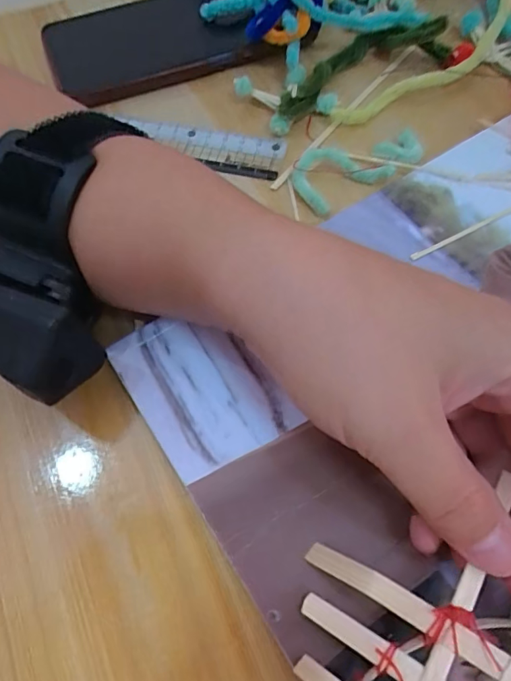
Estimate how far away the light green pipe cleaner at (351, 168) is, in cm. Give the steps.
Opposite edges: (298, 196), (411, 130)
Physical span ~ 6.9 cm
Span in pixels = sqrt((411 - 298)**2 + (196 - 130)**2) = 131 px
Focal length ~ 460 px
Distance = focal length * physical span / span in pixels = 460 * 6.9 / 131 = 24.2 cm
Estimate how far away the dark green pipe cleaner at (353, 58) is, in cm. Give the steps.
Opposite edges: (278, 114), (444, 16)
Physical span ~ 11.3 cm
Span in pixels = sqrt((444 - 278)**2 + (114 - 16)**2) = 193 px
Distance = focal length * physical span / span in pixels = 460 * 11.3 / 193 = 26.9 cm
